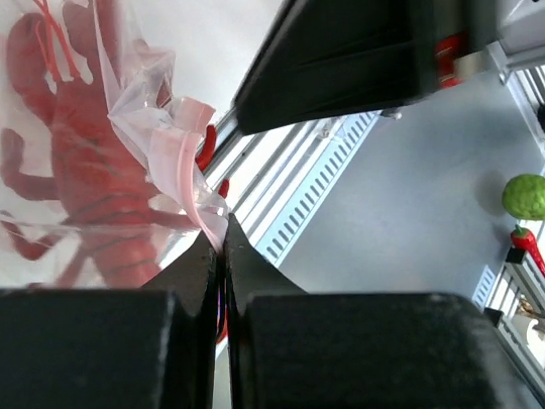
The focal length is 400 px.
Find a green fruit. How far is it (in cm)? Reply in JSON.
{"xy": [523, 195], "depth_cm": 62.2}
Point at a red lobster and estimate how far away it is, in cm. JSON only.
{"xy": [79, 120], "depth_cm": 30.8}
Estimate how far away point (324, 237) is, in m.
0.46
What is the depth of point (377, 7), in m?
0.13
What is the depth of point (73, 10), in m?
0.32
